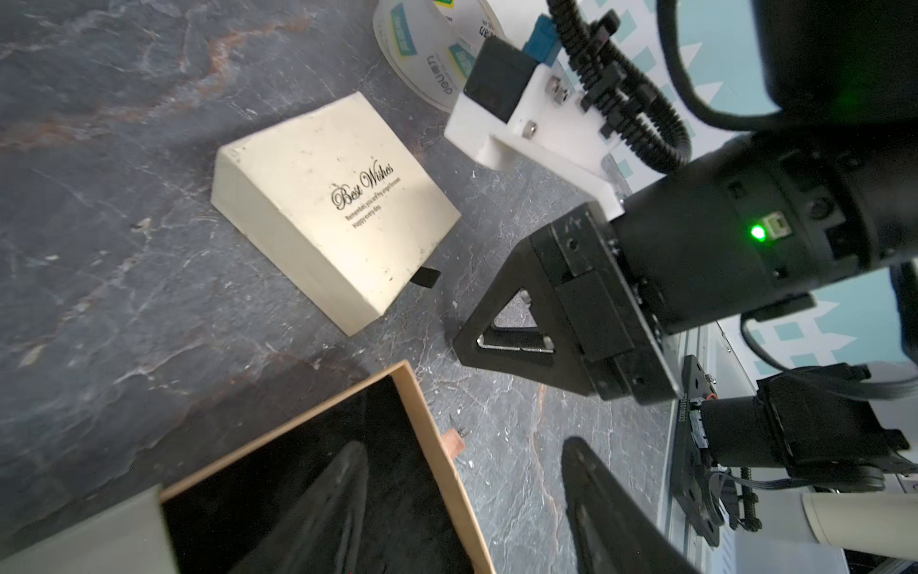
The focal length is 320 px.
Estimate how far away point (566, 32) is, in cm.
12.7
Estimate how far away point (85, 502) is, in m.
0.090
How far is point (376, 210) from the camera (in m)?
0.144
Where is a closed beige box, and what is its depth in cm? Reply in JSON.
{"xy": [337, 218], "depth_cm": 13.0}
